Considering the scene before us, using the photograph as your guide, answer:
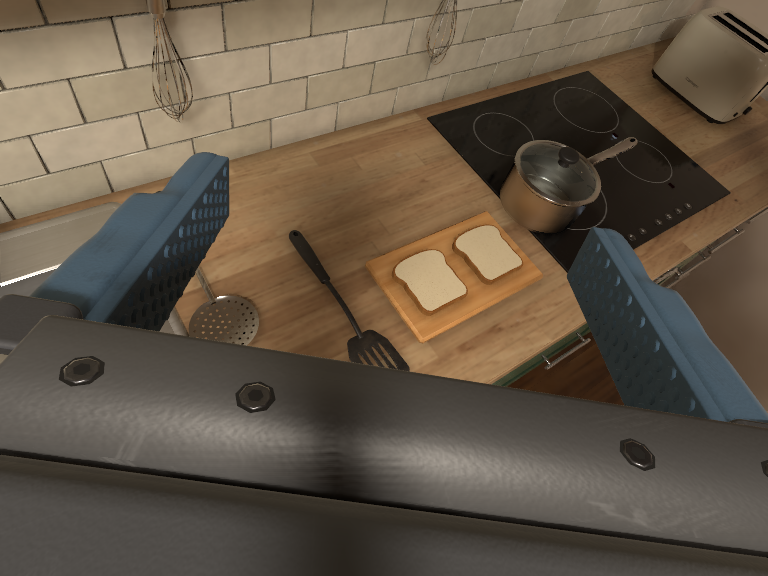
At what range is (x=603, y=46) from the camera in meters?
1.392

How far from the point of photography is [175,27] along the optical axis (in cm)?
68.6

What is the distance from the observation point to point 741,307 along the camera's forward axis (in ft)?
5.964

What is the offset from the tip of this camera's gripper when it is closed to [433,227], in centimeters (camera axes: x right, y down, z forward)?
(9.0, -9.8, 80.0)

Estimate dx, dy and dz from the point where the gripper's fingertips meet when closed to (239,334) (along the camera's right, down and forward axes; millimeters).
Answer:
(-231, 93, 595)

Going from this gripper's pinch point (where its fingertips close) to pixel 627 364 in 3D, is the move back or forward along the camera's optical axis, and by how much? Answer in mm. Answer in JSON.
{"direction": "back", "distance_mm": 32}

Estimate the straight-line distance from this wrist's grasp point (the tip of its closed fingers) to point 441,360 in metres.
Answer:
0.667

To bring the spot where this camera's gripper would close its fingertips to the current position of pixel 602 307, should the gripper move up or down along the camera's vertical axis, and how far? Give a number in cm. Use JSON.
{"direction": "down", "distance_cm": 2.7}

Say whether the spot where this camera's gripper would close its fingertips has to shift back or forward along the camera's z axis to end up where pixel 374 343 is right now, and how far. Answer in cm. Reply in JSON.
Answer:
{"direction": "forward", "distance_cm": 63.3}

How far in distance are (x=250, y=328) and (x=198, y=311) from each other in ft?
0.287

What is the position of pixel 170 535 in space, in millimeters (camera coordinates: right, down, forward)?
(-20, 23, 45)

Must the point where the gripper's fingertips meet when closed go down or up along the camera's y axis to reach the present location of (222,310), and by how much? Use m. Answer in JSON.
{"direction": "down", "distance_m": 0.057}

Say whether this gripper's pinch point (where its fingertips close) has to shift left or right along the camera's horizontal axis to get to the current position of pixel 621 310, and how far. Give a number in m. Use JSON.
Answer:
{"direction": "right", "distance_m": 0.054}

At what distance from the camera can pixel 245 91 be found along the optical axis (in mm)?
834

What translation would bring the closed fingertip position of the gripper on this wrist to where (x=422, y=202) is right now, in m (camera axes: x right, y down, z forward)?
(0.070, -0.153, 0.831)

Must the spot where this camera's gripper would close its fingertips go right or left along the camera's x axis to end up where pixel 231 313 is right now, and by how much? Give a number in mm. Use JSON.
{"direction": "left", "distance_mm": 250}

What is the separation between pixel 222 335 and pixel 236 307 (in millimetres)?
51

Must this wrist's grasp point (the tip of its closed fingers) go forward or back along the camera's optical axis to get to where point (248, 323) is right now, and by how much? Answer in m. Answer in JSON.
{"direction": "forward", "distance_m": 0.604}

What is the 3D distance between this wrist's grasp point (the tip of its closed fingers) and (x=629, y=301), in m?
0.066
